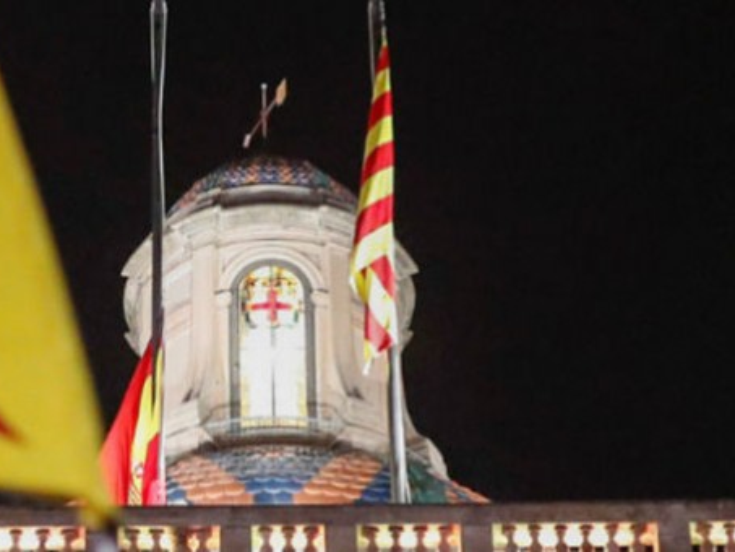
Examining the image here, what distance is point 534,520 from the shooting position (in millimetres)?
25126

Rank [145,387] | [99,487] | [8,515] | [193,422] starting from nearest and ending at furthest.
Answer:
1. [99,487]
2. [8,515]
3. [145,387]
4. [193,422]

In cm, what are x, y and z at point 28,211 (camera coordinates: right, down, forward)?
(-224, -42, 2155)

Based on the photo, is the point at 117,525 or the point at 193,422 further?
the point at 193,422

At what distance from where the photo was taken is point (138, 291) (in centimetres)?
5053

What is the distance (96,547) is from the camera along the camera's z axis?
24.2 meters

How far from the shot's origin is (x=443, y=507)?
24.9 metres

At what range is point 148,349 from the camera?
31405 millimetres

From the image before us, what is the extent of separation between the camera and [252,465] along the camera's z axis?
4822 centimetres

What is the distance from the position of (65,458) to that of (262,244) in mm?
31387

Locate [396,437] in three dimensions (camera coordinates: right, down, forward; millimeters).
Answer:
(262, 1446, 29188)

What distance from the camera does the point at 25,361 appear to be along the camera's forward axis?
68.6ft

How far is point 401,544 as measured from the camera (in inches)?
984

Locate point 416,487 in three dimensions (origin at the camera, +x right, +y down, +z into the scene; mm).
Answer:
(683, 2969, 45688)

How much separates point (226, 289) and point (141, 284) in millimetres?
1438

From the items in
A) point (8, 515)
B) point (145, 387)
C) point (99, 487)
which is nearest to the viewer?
point (99, 487)

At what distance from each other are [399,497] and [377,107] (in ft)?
16.3

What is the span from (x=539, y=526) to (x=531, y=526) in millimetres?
71

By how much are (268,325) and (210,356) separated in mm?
1098

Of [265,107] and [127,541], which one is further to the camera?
[265,107]

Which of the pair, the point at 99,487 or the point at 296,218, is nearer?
the point at 99,487

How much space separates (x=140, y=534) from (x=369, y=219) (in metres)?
7.15

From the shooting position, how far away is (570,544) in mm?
25204
